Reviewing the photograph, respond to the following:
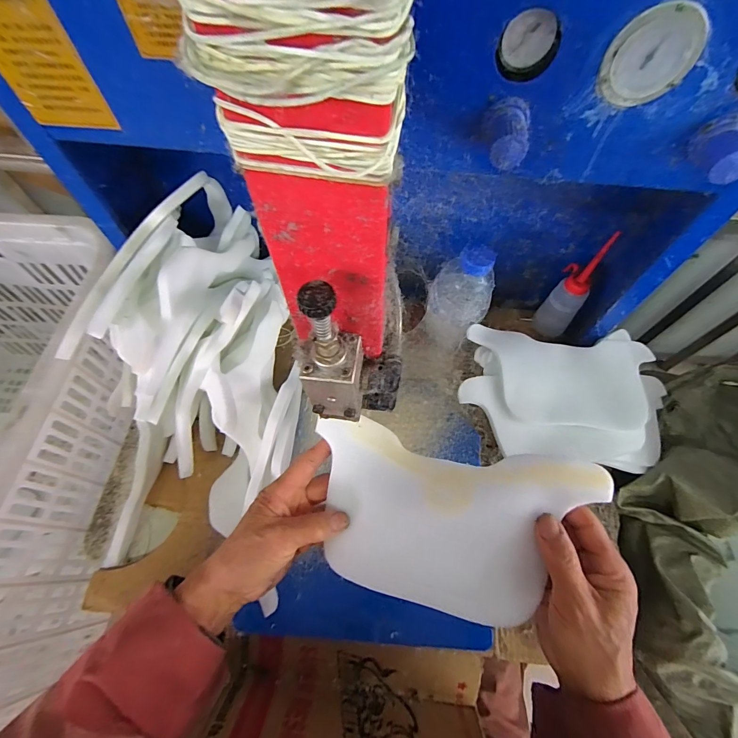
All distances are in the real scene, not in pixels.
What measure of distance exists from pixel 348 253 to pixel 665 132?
0.969 feet

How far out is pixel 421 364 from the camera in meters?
0.587

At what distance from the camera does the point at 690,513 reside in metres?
0.471

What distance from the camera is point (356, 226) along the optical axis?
0.166 metres

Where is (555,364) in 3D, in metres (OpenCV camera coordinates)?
(0.247, -0.007, 0.500)

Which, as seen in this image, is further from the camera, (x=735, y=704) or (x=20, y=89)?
(x=735, y=704)

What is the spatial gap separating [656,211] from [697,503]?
0.356 metres

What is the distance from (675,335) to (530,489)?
0.700m

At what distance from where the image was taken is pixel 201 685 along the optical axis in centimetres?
28.5

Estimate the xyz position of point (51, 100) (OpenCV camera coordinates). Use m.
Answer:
(-0.276, -0.234, 0.328)

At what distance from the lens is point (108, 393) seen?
565mm

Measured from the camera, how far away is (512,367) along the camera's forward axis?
1.592 ft

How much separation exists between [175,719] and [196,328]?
1.164ft

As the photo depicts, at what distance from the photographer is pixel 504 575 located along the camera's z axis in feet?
1.008

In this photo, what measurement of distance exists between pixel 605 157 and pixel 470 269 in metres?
0.171

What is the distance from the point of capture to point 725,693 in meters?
0.423

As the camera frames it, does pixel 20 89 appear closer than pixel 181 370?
Yes

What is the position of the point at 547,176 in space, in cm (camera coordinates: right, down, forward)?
(15.8, -17.0, 33.3)

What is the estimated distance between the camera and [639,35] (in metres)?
0.243

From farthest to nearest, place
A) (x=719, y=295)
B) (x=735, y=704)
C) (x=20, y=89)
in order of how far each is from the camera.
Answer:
(x=719, y=295) > (x=735, y=704) > (x=20, y=89)

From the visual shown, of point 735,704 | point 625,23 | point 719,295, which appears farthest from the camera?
point 719,295

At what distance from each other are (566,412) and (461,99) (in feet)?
1.202

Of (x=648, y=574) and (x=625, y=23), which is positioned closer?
(x=625, y=23)
